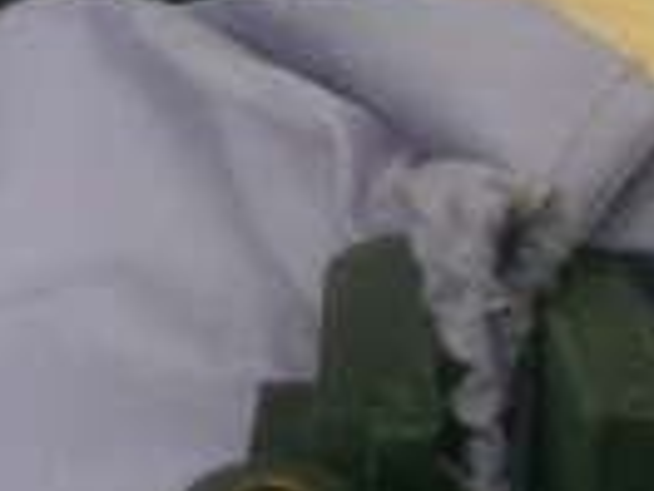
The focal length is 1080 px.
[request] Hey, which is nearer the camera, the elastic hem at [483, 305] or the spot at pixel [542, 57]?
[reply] elastic hem at [483, 305]
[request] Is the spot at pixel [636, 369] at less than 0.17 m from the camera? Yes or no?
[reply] yes
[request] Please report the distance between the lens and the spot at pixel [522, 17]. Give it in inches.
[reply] 4.8
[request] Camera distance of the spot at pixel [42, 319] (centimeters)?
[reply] 17.0
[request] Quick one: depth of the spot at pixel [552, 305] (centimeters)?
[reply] 8.9
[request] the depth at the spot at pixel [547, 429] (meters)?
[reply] 0.084
